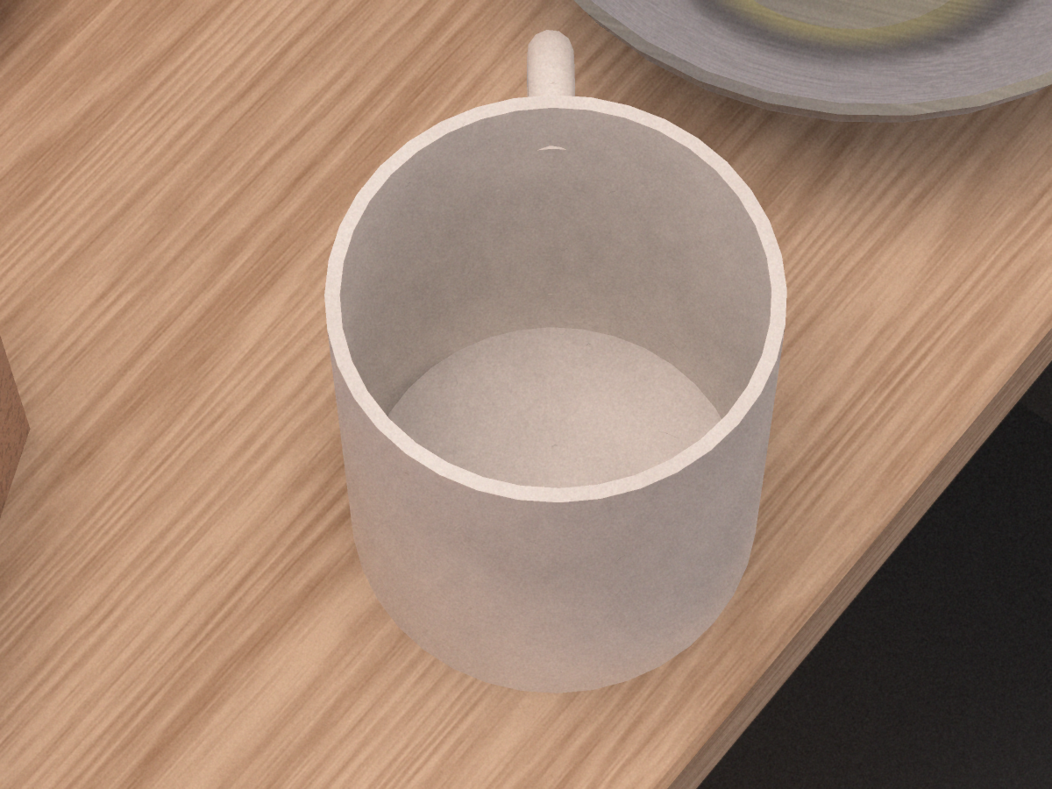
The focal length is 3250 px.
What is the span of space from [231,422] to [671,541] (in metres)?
0.131

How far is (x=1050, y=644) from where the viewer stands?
5.556ft

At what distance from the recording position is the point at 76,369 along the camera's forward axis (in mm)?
742

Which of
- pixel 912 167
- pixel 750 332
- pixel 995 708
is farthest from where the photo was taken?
pixel 995 708

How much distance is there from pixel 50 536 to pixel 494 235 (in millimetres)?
121

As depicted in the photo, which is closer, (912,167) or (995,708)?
(912,167)

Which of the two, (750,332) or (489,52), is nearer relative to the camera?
(750,332)

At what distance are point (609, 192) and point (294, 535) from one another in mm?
108

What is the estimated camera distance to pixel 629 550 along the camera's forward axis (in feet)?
2.113

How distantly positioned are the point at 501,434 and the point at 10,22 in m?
0.164

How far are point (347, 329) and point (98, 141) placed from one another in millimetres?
136

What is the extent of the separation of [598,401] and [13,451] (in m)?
0.131

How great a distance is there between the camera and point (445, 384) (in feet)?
2.412

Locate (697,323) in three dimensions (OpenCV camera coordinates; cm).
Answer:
(3.7, -1.5, 71.0)

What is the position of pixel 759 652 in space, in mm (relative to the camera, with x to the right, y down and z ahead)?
(51, 56, 710)

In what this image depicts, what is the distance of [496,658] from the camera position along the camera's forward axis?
69.3cm

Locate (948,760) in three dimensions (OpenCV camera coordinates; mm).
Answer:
(216, 187, 1665)

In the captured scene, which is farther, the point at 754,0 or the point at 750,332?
the point at 754,0

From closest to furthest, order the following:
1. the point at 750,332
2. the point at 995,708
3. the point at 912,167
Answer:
the point at 750,332
the point at 912,167
the point at 995,708

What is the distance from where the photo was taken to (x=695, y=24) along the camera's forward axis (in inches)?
30.36

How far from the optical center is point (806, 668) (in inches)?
66.47

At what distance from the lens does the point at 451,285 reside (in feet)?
2.330

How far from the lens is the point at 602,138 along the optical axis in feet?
2.182
